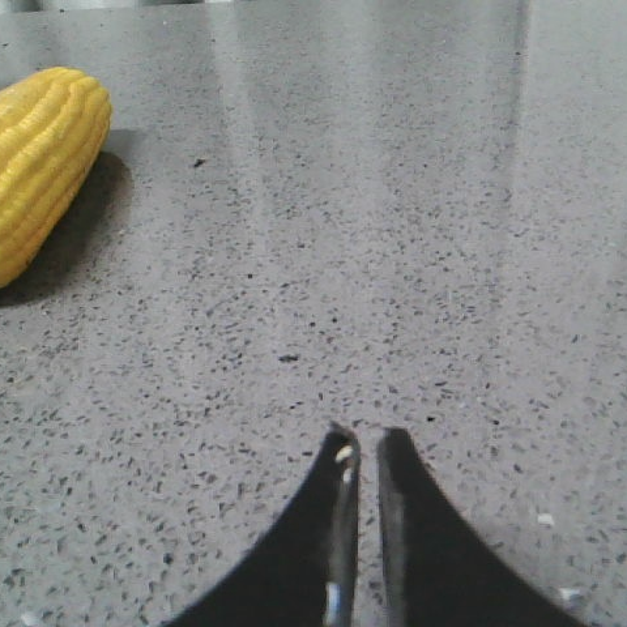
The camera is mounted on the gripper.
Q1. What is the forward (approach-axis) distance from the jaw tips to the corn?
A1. 5 inches

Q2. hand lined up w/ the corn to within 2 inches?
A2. No

